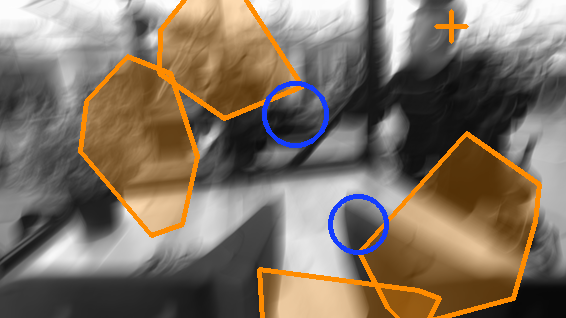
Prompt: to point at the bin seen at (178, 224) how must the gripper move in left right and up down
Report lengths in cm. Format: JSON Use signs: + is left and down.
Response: {"left_cm": 16.5, "down_cm": 17.0}

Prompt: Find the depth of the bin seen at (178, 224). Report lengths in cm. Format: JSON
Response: {"result_cm": 41.1}

